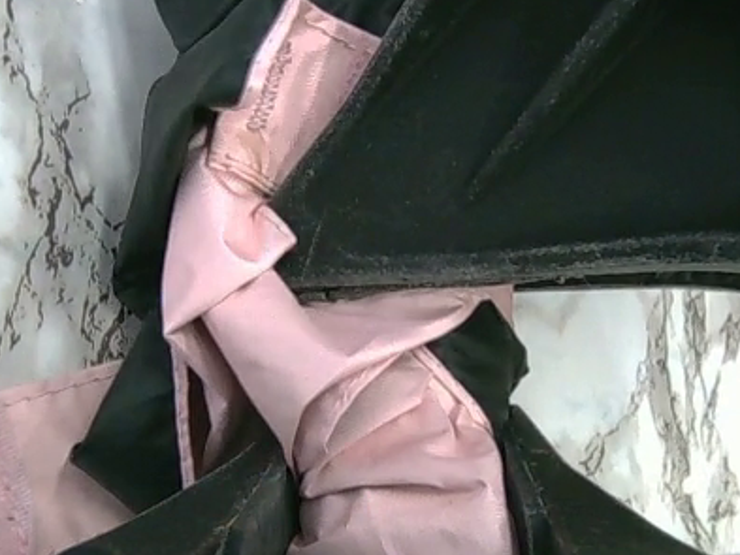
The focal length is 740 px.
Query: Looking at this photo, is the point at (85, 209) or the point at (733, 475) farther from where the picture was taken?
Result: As for the point at (85, 209) and the point at (733, 475), the farther away is the point at (733, 475).
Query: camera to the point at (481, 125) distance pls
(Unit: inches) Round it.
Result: The distance between the lens and the point at (481, 125) is 4 inches.
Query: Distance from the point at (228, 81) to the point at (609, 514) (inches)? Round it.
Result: distance from the point at (609, 514) to the point at (228, 81) is roughly 3 inches
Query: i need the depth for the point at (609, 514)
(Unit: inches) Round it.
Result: The point at (609, 514) sits 3 inches from the camera.
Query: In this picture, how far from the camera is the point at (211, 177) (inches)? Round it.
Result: The point at (211, 177) lies at roughly 5 inches from the camera.
